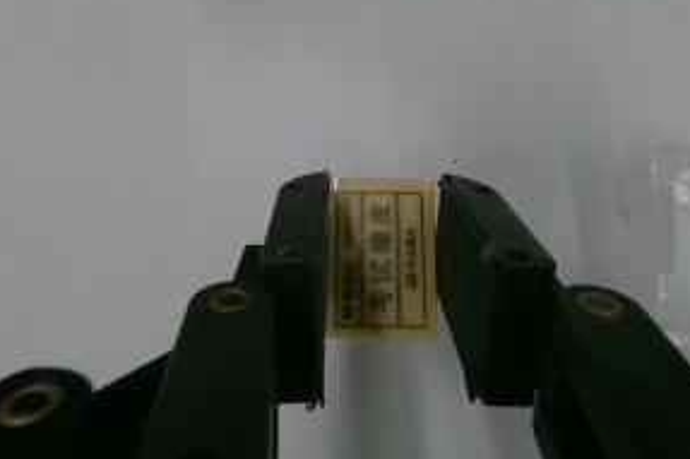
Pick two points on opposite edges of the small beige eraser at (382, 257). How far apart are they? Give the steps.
Actual size ≈ 2.8 cm
Opposite edges: (382, 181), (382, 337)
Size in pixels = 337 − 181 = 156 px
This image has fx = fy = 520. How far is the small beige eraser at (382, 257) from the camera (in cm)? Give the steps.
Distance from the camera = focal length × actual size ÷ size in pixels = 520 × 2.8 ÷ 156 = 9.3 cm
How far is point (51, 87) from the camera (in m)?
0.162
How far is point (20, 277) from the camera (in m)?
0.144
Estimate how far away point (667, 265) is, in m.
0.135
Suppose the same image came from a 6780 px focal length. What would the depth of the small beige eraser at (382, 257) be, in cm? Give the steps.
Distance from the camera = focal length × actual size ÷ size in pixels = 6780 × 2.8 ÷ 156 = 121.7 cm
